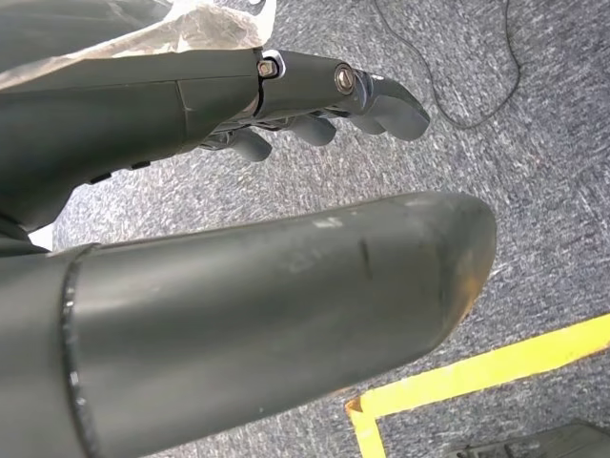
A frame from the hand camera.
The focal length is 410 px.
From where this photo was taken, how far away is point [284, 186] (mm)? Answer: 986 millimetres.
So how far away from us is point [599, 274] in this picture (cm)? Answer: 61.2 centimetres.
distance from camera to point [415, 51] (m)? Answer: 0.856 metres.
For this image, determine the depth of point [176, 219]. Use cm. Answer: 118.9 centimetres.
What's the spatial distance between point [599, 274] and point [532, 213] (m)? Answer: 0.132 metres.
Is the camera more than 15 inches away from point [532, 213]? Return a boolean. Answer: True
